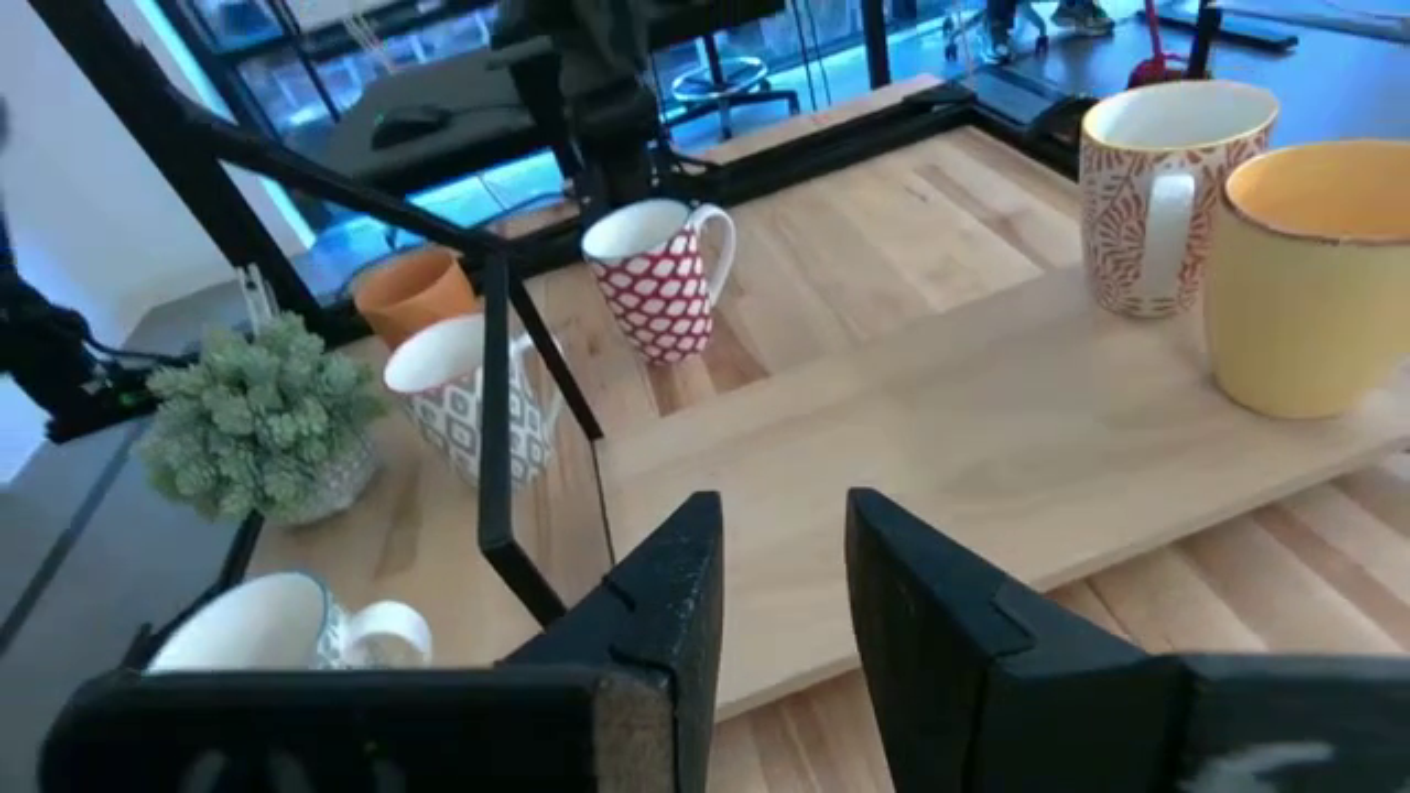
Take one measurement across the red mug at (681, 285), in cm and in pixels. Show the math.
Real span ~ 12.3 cm
Edges: (640, 203), (709, 340)
Span in pixels = sqrt((709 - 640)**2 + (340 - 203)**2) = 153 px
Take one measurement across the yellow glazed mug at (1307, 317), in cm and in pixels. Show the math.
Real span ~ 12.1 cm
Edges: (1307, 146), (1307, 417)
Span in pixels = 417 - 146 = 271 px
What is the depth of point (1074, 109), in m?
0.67
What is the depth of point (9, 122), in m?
2.47
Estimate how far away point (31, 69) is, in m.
2.42
